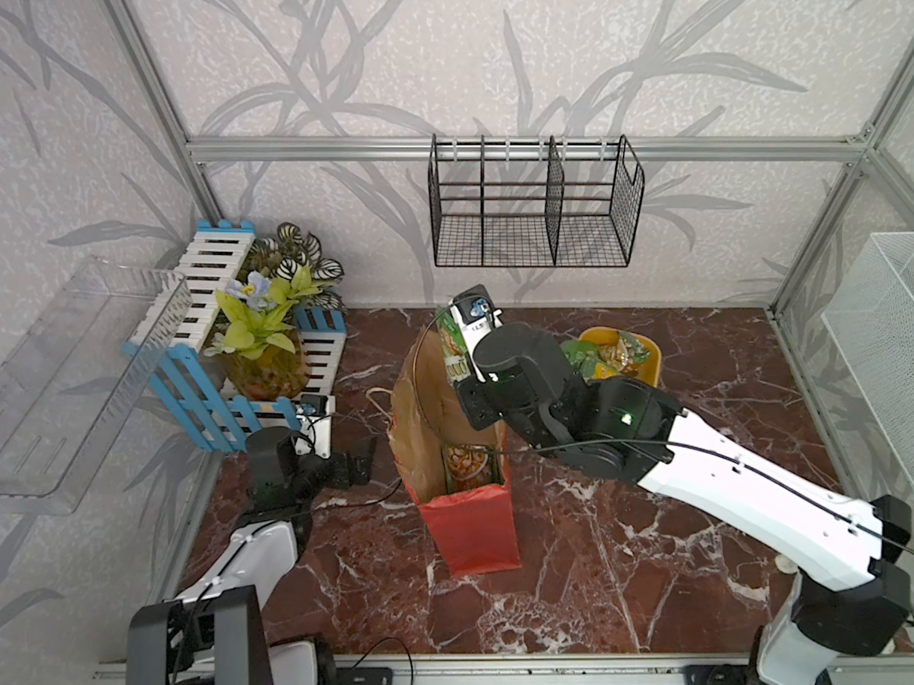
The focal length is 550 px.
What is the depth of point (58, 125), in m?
0.714
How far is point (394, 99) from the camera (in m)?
0.922
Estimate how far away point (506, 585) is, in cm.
84.8
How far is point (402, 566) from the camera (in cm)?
87.3
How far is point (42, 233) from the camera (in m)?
0.691
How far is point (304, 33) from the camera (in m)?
0.843
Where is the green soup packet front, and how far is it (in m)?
(469, 466), 0.959 m
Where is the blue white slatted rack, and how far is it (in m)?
(169, 351), 0.793 m
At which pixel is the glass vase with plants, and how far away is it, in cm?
(284, 267), 89.9 cm
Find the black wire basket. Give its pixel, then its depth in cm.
(493, 203), 108.3 cm
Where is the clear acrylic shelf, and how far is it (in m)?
(39, 431), 0.685 m
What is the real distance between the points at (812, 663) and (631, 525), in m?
0.365
